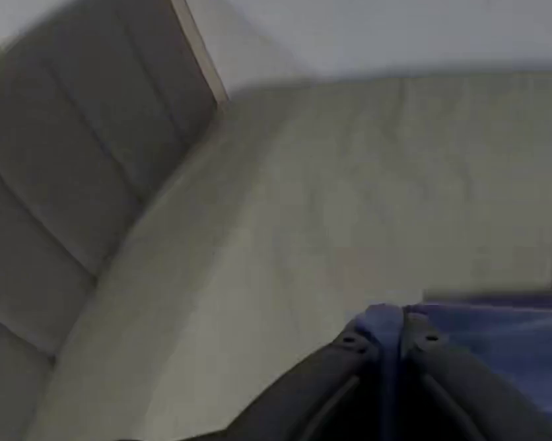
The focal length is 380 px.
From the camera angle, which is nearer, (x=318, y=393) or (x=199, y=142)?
(x=318, y=393)

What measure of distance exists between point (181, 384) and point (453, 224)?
0.358m

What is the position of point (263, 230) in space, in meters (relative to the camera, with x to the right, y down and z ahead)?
(-0.017, 0.013, 0.502)

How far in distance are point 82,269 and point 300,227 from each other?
1.175ft

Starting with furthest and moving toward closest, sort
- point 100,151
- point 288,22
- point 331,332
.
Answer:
point 288,22, point 100,151, point 331,332

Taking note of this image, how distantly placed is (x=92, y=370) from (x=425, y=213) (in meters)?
0.480

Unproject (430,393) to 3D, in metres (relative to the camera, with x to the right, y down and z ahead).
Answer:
(0.032, 0.041, 0.076)

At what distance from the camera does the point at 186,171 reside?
2.207ft

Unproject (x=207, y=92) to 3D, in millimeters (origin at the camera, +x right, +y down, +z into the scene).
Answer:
(-162, -274, 798)

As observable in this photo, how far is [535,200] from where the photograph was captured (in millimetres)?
360

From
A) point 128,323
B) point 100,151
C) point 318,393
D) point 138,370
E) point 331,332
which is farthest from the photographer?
point 100,151

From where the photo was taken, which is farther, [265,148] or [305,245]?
[265,148]

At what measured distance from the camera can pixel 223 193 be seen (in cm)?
58.8

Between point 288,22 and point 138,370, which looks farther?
point 288,22

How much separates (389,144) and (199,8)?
52.7 centimetres

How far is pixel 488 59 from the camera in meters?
0.571

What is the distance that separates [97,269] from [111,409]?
0.784ft

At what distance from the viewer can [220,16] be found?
72.4 centimetres

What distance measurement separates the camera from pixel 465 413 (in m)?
0.064

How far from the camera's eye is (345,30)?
651 mm

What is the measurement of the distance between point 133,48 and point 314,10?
0.347 meters

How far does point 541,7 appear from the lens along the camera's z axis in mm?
451

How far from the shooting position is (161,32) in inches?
26.22
